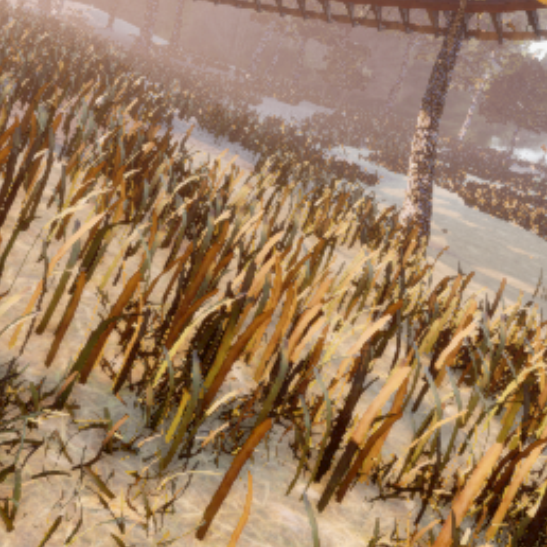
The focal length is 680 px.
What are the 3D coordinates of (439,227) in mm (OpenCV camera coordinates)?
(6289, -2024, 26853)

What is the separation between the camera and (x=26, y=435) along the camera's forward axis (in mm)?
4229

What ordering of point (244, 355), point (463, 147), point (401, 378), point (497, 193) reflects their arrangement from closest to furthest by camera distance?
point (401, 378), point (244, 355), point (497, 193), point (463, 147)

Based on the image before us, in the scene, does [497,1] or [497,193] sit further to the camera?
[497,193]

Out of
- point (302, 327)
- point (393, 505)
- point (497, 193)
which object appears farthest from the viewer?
point (497, 193)

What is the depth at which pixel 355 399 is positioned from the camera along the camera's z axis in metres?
5.51

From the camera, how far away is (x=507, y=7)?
655 inches

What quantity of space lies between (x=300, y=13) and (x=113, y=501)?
2032 centimetres

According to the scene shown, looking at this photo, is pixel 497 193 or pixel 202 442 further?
pixel 497 193

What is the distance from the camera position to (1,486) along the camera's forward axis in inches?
152

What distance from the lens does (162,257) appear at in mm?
8837

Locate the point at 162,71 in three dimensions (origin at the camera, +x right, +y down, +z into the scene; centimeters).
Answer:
(-744, -1367, 4320)

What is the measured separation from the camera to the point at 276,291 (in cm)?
680

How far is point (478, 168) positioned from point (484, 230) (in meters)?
23.3

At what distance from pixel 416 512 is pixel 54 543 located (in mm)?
3260

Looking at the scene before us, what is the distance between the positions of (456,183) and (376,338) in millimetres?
34405

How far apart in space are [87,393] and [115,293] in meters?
2.04

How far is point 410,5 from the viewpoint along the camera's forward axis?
18.3 m

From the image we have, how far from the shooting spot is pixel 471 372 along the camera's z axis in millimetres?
10047

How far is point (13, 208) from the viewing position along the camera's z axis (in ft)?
25.5

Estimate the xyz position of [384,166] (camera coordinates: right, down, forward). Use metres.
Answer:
(6.20, -6.33, 38.49)

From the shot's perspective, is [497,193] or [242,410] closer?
[242,410]

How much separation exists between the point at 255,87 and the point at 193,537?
69.5 m
